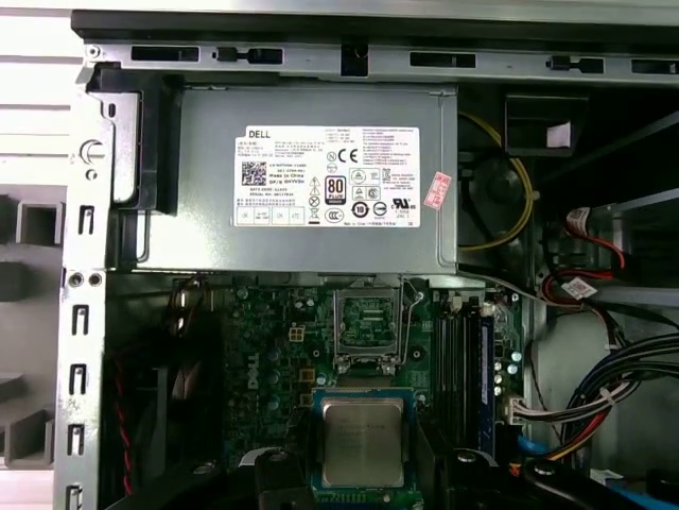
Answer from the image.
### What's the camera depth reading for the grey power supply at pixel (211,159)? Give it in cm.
About 17.5 cm.

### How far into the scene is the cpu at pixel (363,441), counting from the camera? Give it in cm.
Looks like 15.2 cm.

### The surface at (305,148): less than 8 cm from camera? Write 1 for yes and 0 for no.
0

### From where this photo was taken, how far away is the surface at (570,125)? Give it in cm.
Somewhere near 18.1 cm.

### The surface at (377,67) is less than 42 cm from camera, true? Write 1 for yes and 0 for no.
1

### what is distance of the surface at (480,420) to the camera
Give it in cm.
30.1 cm from the camera.

